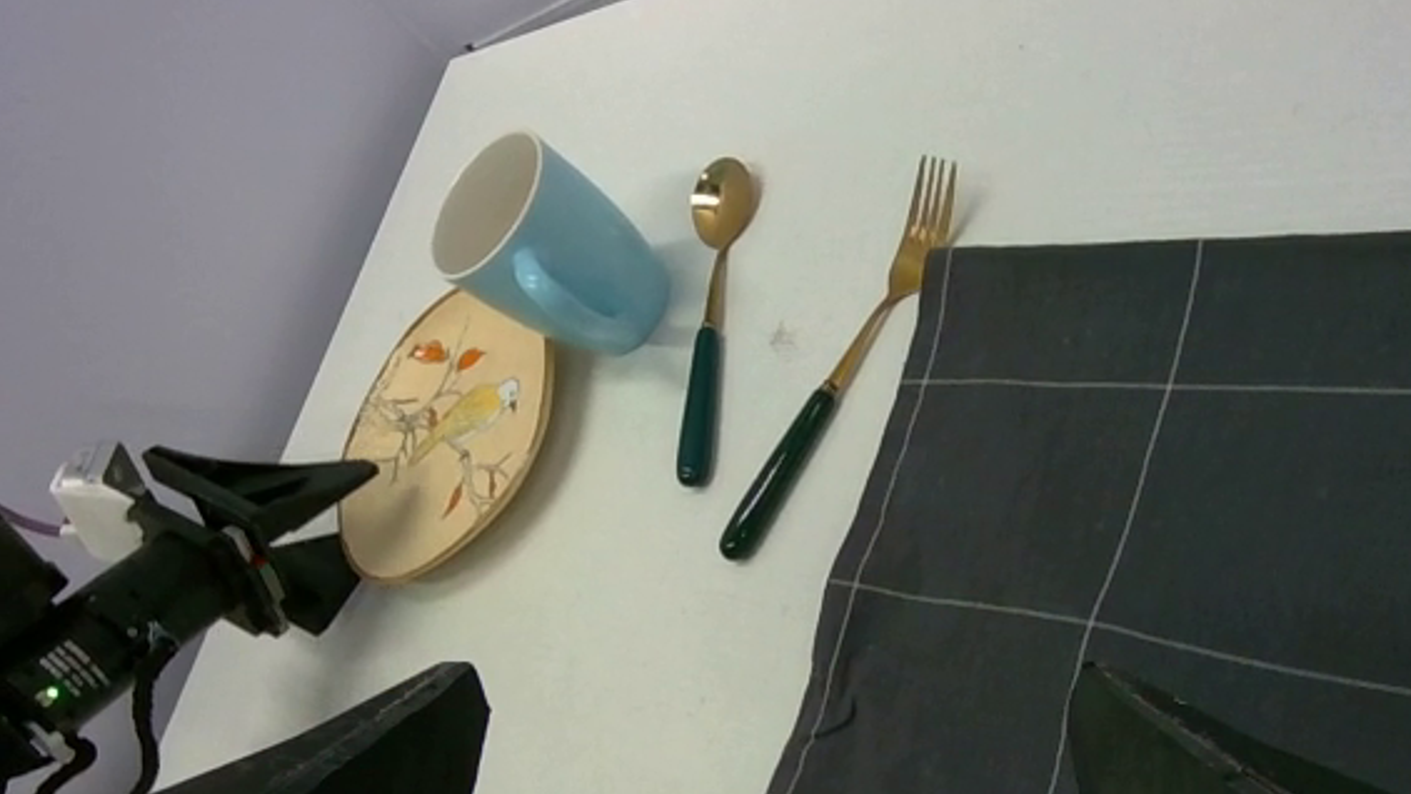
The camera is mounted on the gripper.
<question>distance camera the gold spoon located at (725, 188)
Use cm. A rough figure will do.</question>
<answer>50cm.</answer>
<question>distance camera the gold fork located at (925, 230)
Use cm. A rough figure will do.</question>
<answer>42cm.</answer>
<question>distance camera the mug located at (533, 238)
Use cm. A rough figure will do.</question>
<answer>44cm.</answer>
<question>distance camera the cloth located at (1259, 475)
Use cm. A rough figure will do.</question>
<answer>30cm.</answer>
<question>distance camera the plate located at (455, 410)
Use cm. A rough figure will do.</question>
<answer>60cm.</answer>
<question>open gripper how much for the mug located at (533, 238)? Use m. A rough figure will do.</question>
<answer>Around 0.07m across.</answer>
